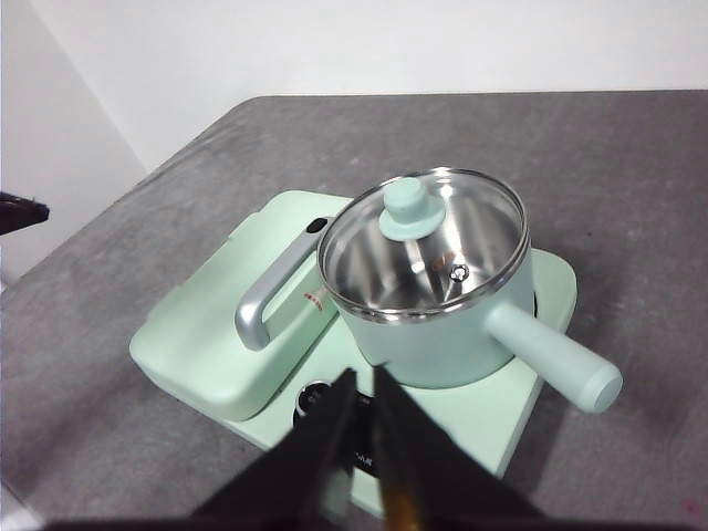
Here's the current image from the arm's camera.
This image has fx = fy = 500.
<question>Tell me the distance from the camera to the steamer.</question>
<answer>32.7 cm</answer>
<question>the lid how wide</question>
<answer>9.8 cm</answer>
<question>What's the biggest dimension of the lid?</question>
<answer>15.0 cm</answer>
